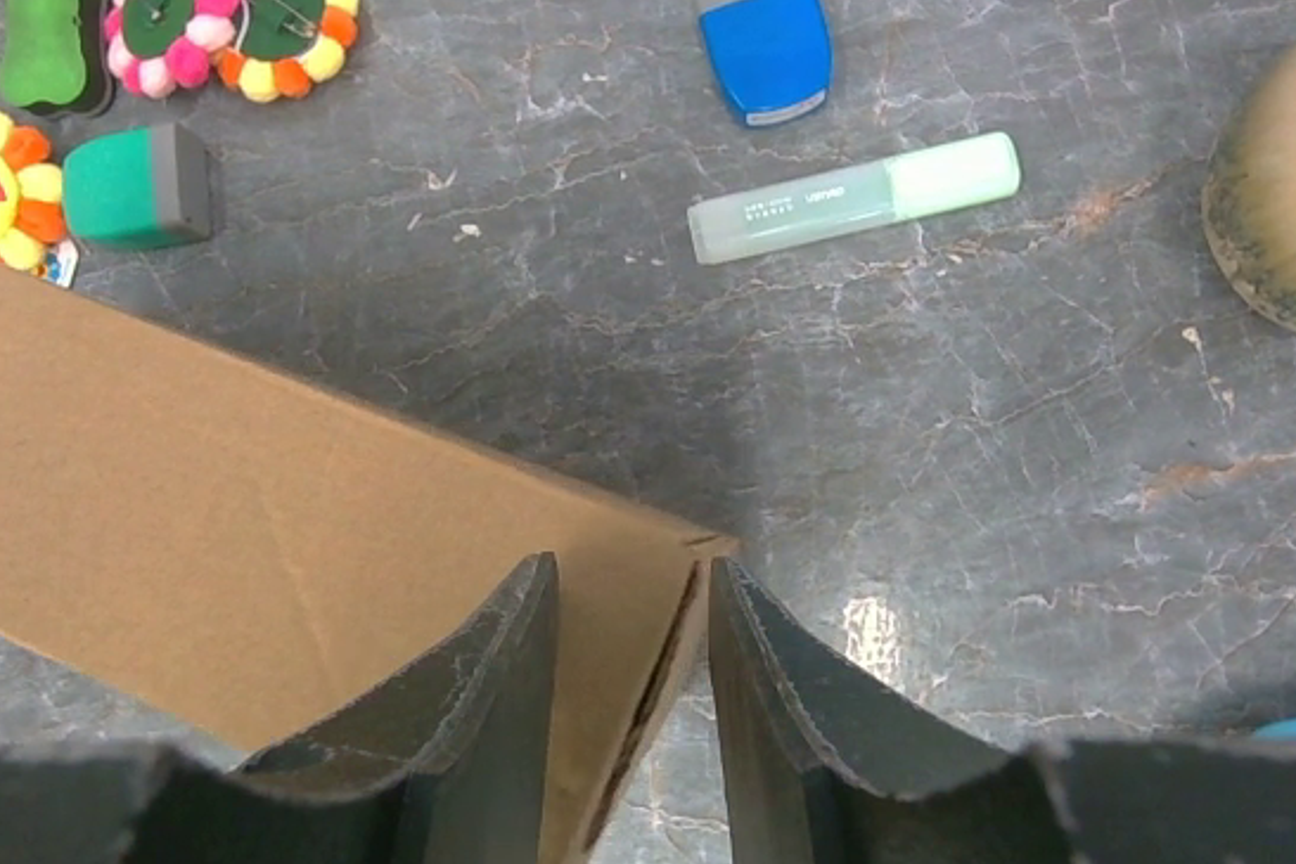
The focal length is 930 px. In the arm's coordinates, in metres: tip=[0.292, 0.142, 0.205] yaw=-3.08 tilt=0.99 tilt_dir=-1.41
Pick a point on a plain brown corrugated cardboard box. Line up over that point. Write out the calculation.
Plain brown corrugated cardboard box: pixel (209, 531)
Spot straight below the gripper: (646, 576)
Offset right in the image ≈ -0.087 m
Offset up in the image ≈ 0.008 m
Image right, in the arm's axes = (cos(yaw), sin(yaw)) = (cos(-3.08), sin(-3.08)) = (-0.998, -0.062)
Image up, in the arm's axes = (-sin(yaw), cos(yaw)) = (0.062, -0.998)
Move = offset right · image right + offset up · image up = -0.087 · (-0.998, -0.062) + 0.008 · (0.062, -0.998) = (0.087, -0.003) m
Goal = tip + move = (0.292, 0.142) + (0.087, -0.003) = (0.379, 0.139) m
Length of the move = √(0.087² + (-0.003)²) = 0.087 m
Lined up to begin with (within 0.02 m)? 0.087 ≥ 0.02, so no
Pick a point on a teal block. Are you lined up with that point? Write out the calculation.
Teal block: pixel (136, 185)
Spot straight below the gripper: (646, 576)
Offset right in the image ≈ -0.220 m
Offset up in the image ≈ 0.148 m
Image right, in the arm's axes = (cos(yaw), sin(yaw)) = (cos(-3.08), sin(-3.08)) = (-0.998, -0.062)
Image up, in the arm's axes = (-sin(yaw), cos(yaw)) = (0.062, -0.998)
Move = offset right · image right + offset up · image up = -0.220 · (-0.998, -0.062) + 0.148 · (0.062, -0.998) = (0.229, -0.134) m
Goal = tip + move = (0.292, 0.142) + (0.229, -0.134) = (0.521, 0.008) m
Length of the move = √(0.229² + (-0.134)²) = 0.265 m
Lined up (within 0.02 m)? 0.265 ≥ 0.02, so no
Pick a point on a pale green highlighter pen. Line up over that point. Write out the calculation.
Pale green highlighter pen: pixel (967, 173)
Spot straight below the gripper: (646, 576)
Offset right in the image ≈ 0.092 m
Offset up in the image ≈ 0.136 m
Image right, in the arm's axes = (cos(yaw), sin(yaw)) = (cos(-3.08), sin(-3.08)) = (-0.998, -0.062)
Image up, in the arm's axes = (-sin(yaw), cos(yaw)) = (0.062, -0.998)
Move = offset right · image right + offset up · image up = 0.092 · (-0.998, -0.062) + 0.136 · (0.062, -0.998) = (-0.083, -0.141) m
Goal = tip + move = (0.292, 0.142) + (-0.083, -0.141) = (0.209, 0.001) m
Length of the move = √((-0.083)² + (-0.141)²) = 0.164 m
Lined up to begin with (within 0.02 m)? 0.164 ≥ 0.02, so no
